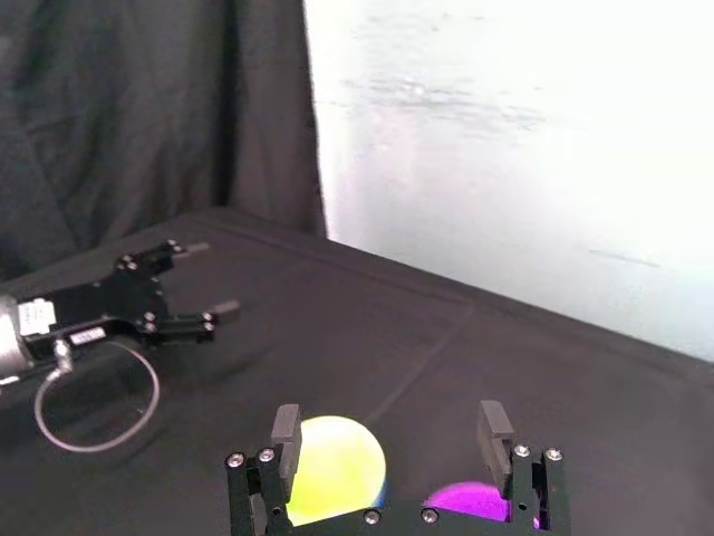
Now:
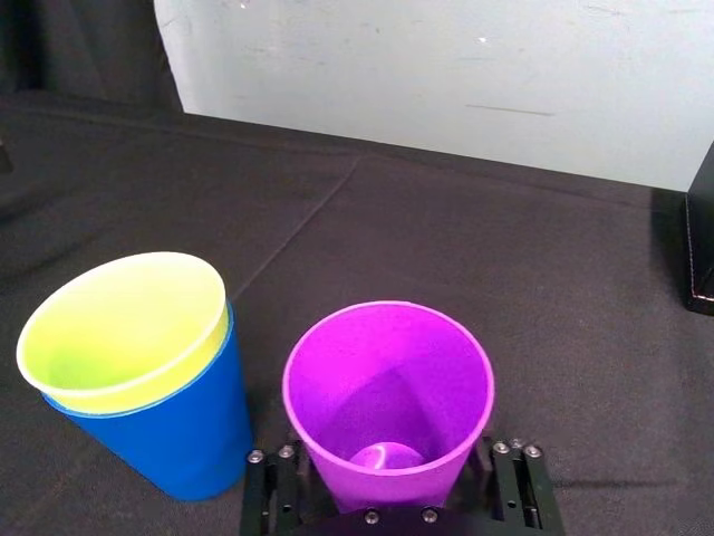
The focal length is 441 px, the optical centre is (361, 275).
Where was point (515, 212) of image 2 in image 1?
[608, 383]
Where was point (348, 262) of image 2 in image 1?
[457, 410]
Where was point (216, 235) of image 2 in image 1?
[356, 365]
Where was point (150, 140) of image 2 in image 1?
[306, 265]
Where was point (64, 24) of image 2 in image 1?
[251, 158]
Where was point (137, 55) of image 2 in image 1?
[299, 182]
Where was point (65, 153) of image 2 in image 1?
[245, 270]
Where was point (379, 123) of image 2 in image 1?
[492, 251]
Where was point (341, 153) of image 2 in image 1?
[458, 299]
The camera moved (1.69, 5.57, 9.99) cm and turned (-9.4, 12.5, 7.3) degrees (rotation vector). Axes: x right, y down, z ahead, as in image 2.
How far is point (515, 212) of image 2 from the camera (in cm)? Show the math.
Same point in image 1: (608, 383)
Lens distortion: small
Corrected for the turn = (608, 383) rotated by (9.4, -12.5, -7.3) degrees = (496, 280)
Shift in y = 280 - 212 = 68 px
Pixels from centre = 280 - 275 = 5 px
Depth = (focal length × move down - pixels from centre × move ahead) / shift = (441 × 5.57 - 5 × 9.99) / 68 = (2456.37 - 49.95) / 68 = 2406.42 / 68 = 35.4 cm
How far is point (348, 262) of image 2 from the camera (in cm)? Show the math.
Same point in image 1: (457, 410)
Lens distortion: small
Corrected for the turn = (457, 410) rotated by (9.4, -12.5, -7.3) degrees = (369, 325)
Shift in y = 325 - 262 = 63 px
Pixels from centre = 325 - 275 = 50 px
Depth = (focal length × move down - pixels from centre × move ahead) / shift = (441 × 5.57 - 50 × 9.99) / 63 = (2456.37 - 499.5) / 63 = 1956.87 / 63 = 31.1 cm
